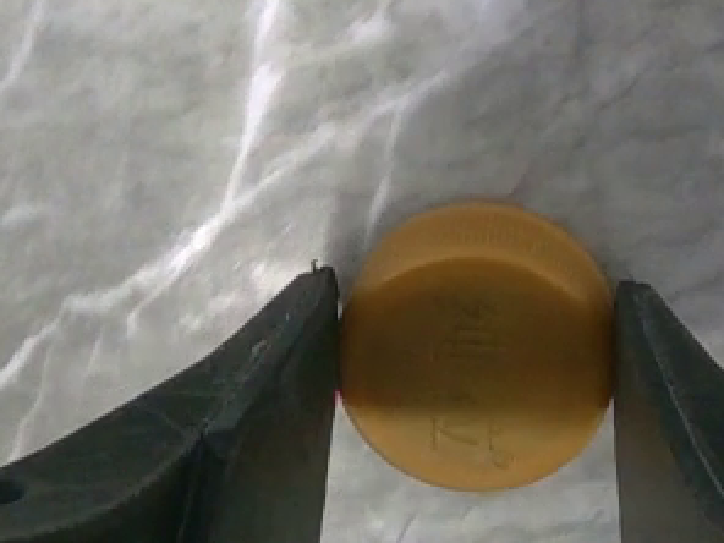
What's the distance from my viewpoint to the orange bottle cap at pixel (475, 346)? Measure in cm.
about 13.8 cm
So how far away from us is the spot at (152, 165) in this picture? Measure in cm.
about 15.6 cm
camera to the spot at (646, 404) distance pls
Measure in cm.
about 10.4 cm
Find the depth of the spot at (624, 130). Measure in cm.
about 14.0 cm
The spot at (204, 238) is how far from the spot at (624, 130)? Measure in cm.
about 6.3 cm
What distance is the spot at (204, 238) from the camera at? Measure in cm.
about 16.0 cm
